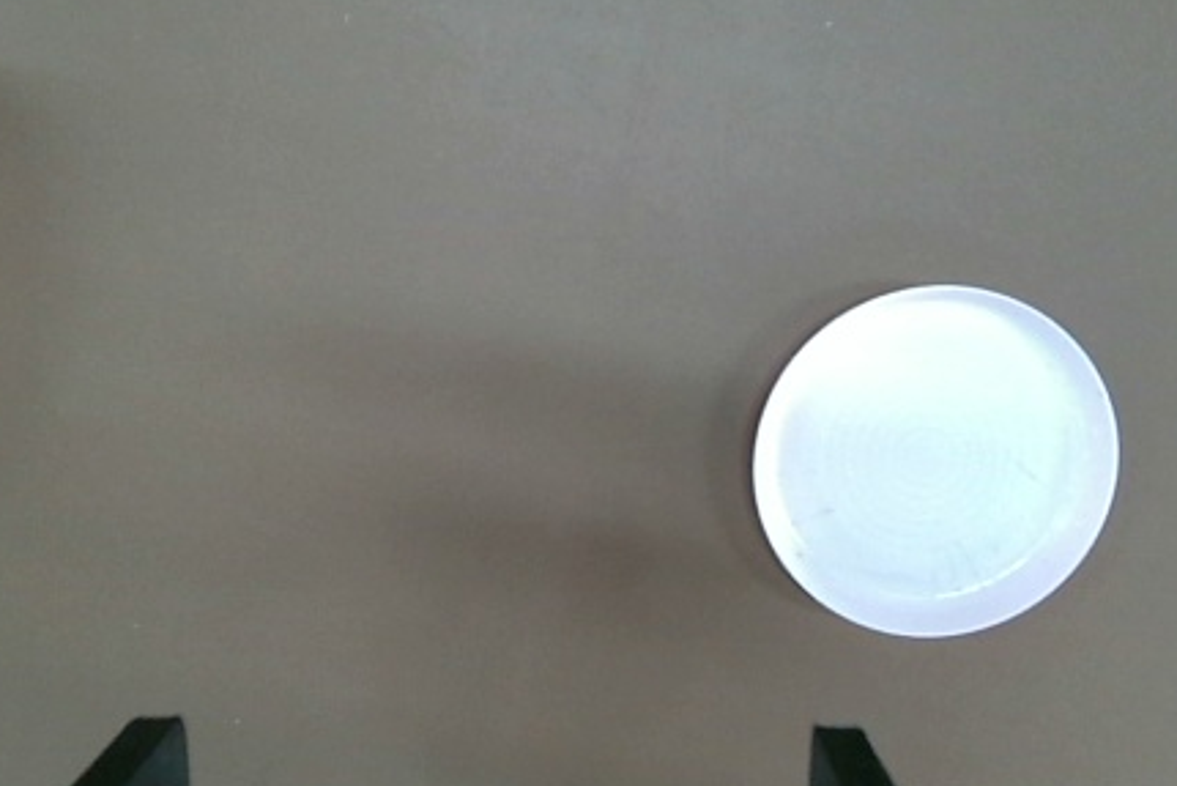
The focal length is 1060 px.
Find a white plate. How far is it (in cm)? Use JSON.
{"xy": [940, 436], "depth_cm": 55.3}
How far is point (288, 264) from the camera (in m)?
0.56
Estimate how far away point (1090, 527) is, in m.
0.55
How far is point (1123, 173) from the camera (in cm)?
53.2
